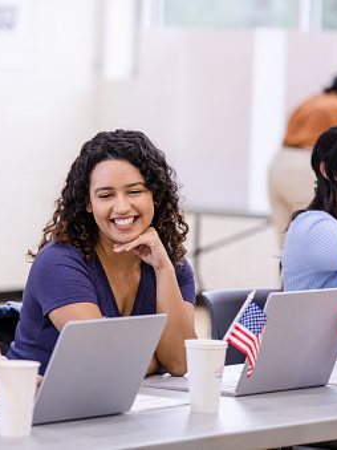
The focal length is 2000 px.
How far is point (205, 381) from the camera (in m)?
3.831
